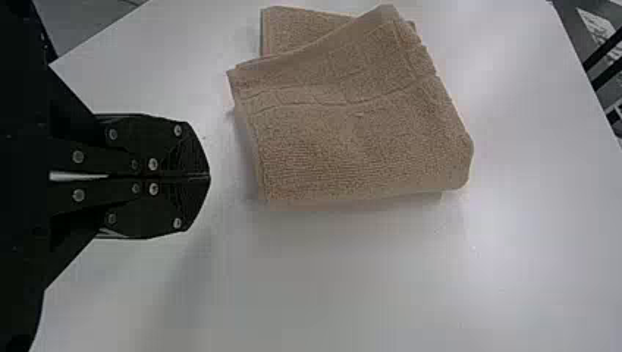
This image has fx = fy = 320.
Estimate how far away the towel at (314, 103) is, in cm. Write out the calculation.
Physical span ~ 20.6 cm
Opposite edges: (235, 111), (446, 90)
Span in pixels = sqrt((446 - 235)**2 + (111 - 90)**2) = 212 px
Depth = focal length * physical span / span in pixels = 320 * 20.6 / 212 = 31.1 cm
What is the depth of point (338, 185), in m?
0.245
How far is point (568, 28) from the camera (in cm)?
314.4
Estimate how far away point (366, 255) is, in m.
0.234
